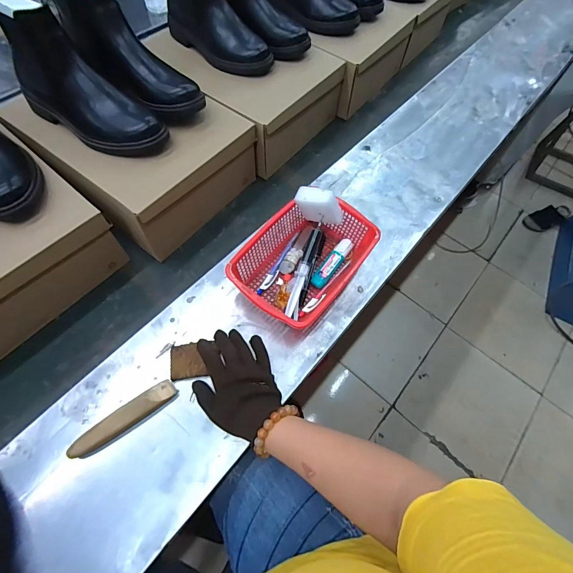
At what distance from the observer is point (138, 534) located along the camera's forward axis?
0.427 metres

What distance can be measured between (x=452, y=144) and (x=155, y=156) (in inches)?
24.69

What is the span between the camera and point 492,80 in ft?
2.756

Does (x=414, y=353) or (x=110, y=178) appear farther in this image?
(x=414, y=353)

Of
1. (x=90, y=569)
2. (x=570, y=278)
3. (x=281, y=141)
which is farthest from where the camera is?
(x=570, y=278)

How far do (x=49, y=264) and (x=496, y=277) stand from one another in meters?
1.563

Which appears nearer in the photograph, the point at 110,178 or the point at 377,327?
the point at 110,178

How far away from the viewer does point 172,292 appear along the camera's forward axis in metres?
0.591

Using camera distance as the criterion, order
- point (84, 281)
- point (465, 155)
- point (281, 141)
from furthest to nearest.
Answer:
point (465, 155) → point (281, 141) → point (84, 281)

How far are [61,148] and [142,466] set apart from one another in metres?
0.487

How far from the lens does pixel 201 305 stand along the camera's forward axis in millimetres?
554

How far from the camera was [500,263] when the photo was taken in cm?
152.9

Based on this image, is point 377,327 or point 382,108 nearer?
point 382,108

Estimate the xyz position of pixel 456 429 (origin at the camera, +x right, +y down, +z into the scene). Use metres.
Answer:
(0.597, 0.495, 1.208)

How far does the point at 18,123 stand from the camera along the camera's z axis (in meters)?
0.573

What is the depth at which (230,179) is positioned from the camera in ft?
2.056

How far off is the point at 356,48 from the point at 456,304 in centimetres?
107.5

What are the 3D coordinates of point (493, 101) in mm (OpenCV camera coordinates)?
(519, -466, 822)

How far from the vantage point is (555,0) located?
1.036m

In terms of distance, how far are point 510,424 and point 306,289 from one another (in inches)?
43.62

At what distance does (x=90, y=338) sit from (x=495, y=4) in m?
1.483

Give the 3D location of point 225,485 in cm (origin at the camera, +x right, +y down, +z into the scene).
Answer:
(-8.2, 27.1, 49.3)

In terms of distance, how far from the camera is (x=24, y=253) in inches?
18.23
